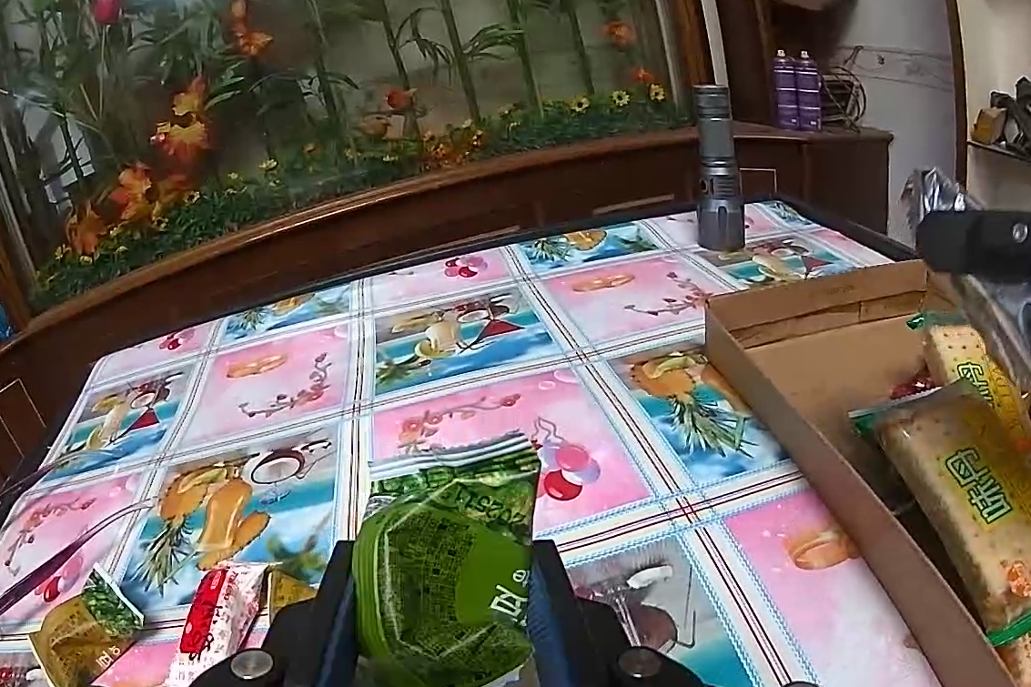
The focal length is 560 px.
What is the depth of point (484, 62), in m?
1.137
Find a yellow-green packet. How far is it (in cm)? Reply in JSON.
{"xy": [85, 631], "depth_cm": 19.8}
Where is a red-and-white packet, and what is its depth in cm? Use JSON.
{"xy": [217, 621], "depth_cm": 20.0}
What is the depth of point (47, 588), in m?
0.261
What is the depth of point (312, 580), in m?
0.236
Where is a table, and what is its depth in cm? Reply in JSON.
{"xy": [285, 380], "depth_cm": 41.7}
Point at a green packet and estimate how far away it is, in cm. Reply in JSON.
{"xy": [449, 571], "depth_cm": 10.3}
